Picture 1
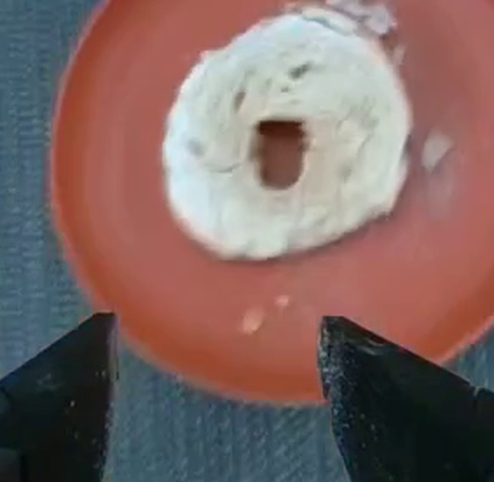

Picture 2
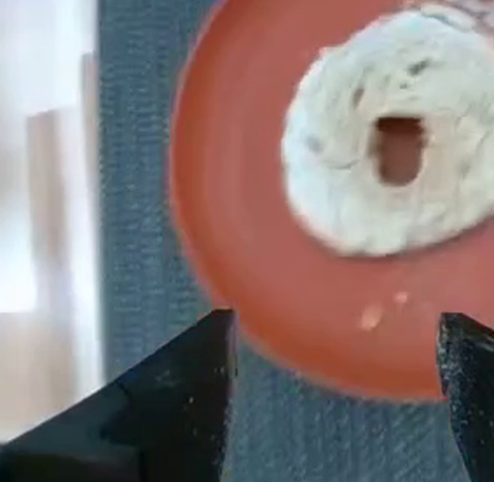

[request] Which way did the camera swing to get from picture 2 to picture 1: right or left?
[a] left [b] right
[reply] b
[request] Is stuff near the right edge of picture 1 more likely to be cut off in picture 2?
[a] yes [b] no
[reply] a
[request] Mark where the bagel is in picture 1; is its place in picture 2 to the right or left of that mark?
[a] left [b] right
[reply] b
